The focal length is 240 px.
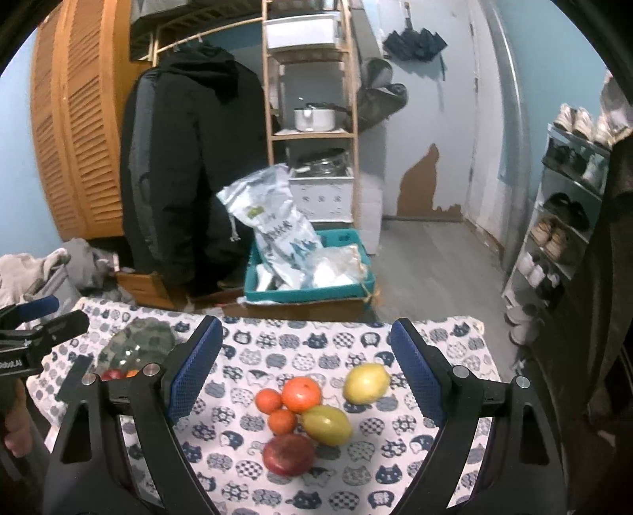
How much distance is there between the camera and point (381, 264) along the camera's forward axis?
129.0 cm

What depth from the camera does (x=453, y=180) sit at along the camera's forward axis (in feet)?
4.891

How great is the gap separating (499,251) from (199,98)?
1816 millimetres

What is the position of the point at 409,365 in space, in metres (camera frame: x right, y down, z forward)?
(0.042, 0.044, 0.087)

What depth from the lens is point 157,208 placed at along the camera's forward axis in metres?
0.599

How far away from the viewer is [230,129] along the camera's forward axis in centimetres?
66.3

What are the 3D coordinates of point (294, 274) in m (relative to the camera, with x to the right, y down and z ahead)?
(-0.032, 0.052, 0.690)

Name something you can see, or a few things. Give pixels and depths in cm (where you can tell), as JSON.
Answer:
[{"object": "yellow-green fruit", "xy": [327, 425], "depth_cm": 28.1}, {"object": "red apple", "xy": [289, 454], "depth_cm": 24.3}, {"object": "lemon", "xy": [366, 382], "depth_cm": 33.6}, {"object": "cat-print cloth", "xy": [245, 472]}]

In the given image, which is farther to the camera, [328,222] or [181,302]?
[181,302]

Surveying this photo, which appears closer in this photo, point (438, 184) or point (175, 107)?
point (175, 107)

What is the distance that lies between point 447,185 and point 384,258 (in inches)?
32.24

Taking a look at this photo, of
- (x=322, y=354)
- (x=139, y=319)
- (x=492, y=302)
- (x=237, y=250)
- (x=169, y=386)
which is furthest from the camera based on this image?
(x=492, y=302)

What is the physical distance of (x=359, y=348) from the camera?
1.440ft

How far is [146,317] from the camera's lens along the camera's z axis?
0.513m

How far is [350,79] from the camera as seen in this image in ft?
2.101

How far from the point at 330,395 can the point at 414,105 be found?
63.95 inches

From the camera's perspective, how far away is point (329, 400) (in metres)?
0.368

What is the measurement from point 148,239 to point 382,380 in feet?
2.566
